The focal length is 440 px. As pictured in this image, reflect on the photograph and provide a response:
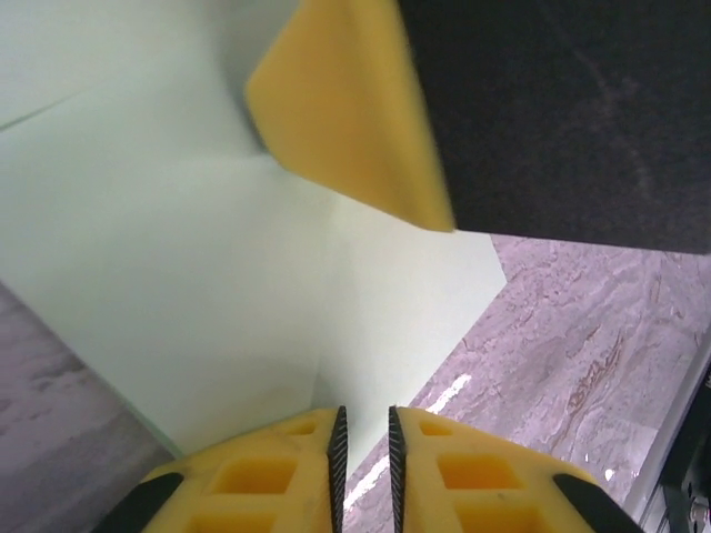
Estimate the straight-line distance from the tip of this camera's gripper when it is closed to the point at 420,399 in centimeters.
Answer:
2.5

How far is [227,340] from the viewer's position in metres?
0.080

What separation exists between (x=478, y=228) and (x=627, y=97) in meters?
0.021

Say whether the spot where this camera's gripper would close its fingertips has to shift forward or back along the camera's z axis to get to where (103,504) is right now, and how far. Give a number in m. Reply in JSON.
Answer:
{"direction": "back", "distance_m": 0.024}

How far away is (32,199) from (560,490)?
0.083m

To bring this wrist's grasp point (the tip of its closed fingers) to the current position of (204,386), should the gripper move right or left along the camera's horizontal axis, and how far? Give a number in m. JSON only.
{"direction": "left", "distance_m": 0.029}

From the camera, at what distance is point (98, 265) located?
0.217 ft

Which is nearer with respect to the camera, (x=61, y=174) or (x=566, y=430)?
(x=61, y=174)

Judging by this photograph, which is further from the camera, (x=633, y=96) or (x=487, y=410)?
(x=487, y=410)

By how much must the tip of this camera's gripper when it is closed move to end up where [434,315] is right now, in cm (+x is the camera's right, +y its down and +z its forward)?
(1.8, -2.2, 2.2)

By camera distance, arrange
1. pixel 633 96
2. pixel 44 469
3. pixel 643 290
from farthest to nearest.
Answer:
1. pixel 643 290
2. pixel 44 469
3. pixel 633 96

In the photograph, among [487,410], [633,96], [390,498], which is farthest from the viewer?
[487,410]

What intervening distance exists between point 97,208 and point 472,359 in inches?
3.99

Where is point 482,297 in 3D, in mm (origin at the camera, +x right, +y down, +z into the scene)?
(36, 9, 128)

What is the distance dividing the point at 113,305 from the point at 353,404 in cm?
5.5

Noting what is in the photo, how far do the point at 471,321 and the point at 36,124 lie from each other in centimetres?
10.7

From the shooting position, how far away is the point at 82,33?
63 millimetres

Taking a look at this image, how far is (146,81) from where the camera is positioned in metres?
0.068

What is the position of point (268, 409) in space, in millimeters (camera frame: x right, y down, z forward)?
(-18, 28, 86)

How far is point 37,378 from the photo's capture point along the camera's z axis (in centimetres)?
6.2

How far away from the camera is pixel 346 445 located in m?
0.092

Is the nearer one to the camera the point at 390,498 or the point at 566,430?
the point at 390,498

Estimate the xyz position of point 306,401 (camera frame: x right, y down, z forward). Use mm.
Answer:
(-12, 28, 92)

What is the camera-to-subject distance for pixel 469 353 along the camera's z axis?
126 mm

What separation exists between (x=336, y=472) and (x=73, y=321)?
1.99 inches

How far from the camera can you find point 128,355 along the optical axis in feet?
0.229

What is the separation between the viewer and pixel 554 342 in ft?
0.514
